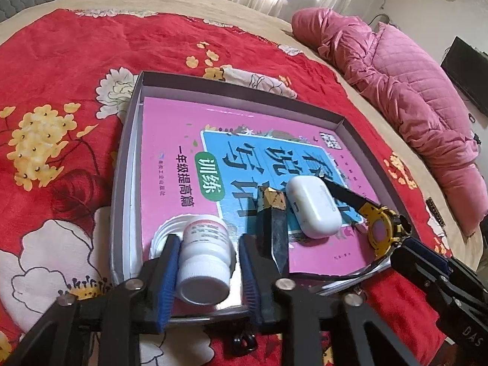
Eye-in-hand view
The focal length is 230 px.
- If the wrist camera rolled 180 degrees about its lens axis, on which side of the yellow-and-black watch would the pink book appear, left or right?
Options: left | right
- right
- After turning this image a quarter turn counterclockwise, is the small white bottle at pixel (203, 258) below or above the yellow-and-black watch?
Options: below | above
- below
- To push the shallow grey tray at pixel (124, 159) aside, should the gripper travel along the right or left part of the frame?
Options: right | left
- left
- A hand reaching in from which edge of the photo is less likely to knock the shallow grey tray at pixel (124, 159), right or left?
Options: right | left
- right
